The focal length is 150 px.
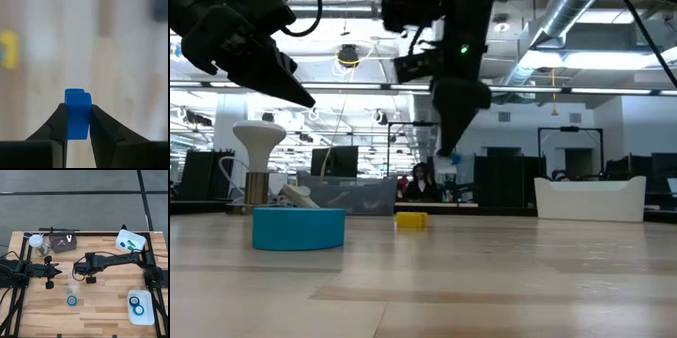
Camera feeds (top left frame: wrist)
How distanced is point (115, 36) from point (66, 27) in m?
0.079

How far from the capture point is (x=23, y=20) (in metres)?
0.167

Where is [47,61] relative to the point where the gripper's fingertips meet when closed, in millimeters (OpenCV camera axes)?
(-43, -47, 81)

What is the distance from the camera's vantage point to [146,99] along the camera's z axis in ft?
0.963

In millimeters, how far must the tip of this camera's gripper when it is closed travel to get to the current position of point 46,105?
104

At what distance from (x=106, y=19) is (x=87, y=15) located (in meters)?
0.030

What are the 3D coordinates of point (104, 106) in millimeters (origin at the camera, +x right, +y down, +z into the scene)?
(32, 35, 250)

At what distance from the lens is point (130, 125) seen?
28.8cm

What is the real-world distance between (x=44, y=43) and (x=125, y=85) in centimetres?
14.8

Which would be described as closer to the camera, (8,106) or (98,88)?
(8,106)

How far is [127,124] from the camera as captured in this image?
0.928ft

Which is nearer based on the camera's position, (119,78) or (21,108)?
(21,108)

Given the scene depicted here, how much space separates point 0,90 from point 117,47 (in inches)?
6.95

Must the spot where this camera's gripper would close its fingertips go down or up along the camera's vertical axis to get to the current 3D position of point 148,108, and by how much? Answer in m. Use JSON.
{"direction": "down", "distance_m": 0.028}

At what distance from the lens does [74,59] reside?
0.208 m

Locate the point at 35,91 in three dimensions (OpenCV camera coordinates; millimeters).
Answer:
(-62, 9, 190)

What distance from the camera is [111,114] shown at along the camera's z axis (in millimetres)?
260

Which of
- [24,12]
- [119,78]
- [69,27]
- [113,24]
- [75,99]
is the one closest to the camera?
[75,99]

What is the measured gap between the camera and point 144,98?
291 millimetres

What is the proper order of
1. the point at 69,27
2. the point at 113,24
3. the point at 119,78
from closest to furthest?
the point at 69,27 → the point at 113,24 → the point at 119,78

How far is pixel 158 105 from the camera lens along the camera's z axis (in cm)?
31.4

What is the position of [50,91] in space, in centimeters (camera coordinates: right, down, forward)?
(-4.5, 1.0, 20.0)

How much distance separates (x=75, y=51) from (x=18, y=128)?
5.04 inches

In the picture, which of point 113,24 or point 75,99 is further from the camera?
point 113,24

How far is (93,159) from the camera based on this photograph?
26.2cm

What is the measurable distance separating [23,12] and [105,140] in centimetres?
16.3

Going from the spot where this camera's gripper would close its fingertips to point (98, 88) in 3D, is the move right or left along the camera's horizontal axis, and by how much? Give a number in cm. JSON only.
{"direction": "right", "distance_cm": 2.5}
